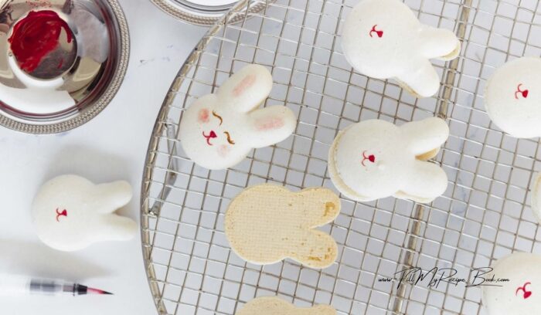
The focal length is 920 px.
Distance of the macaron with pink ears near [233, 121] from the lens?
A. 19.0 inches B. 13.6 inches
A.
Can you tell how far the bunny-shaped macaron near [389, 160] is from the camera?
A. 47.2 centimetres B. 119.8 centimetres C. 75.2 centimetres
A.
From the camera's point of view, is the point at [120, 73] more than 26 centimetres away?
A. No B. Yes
B.
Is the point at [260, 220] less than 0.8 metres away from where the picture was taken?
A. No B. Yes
B.
